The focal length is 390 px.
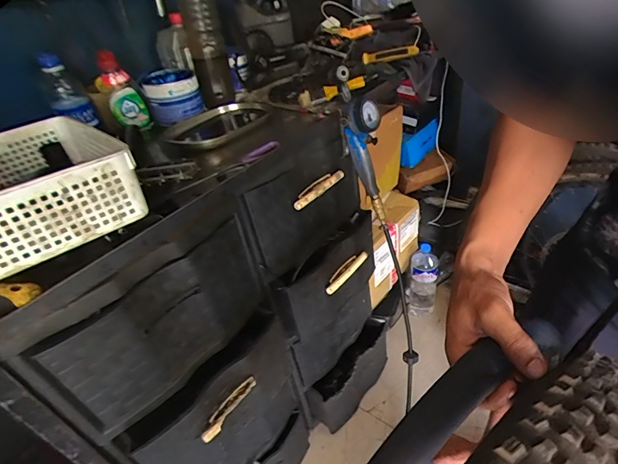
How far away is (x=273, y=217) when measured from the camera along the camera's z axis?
72.5 centimetres

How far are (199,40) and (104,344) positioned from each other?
612 millimetres

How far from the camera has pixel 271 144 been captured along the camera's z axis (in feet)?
2.162

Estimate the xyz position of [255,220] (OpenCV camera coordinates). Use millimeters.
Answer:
(-92, -19, 695)

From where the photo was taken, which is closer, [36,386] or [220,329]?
[36,386]

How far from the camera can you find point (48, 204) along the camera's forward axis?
1.391 feet

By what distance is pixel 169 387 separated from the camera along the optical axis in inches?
24.26

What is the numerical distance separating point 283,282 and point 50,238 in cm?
40.7

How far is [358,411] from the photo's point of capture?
3.733 feet

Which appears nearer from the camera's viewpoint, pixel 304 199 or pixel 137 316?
pixel 137 316

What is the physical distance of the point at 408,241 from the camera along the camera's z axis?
4.007ft

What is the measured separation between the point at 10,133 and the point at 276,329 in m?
0.514

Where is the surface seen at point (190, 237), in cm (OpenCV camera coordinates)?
(-16.6, 0.8, 57.1)

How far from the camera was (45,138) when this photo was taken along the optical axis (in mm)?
677

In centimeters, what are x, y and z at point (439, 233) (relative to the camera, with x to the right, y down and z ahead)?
(45.7, 0.7, 130.8)

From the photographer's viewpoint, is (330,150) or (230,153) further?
(330,150)

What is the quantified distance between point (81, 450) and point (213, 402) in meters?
0.177

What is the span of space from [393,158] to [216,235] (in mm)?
673

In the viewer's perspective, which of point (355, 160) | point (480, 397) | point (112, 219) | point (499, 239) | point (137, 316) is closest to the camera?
point (480, 397)

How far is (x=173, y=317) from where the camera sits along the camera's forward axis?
591 millimetres

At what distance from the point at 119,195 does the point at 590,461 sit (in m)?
0.489

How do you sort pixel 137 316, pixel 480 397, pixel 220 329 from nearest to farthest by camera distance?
1. pixel 480 397
2. pixel 137 316
3. pixel 220 329

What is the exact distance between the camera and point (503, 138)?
0.404 metres
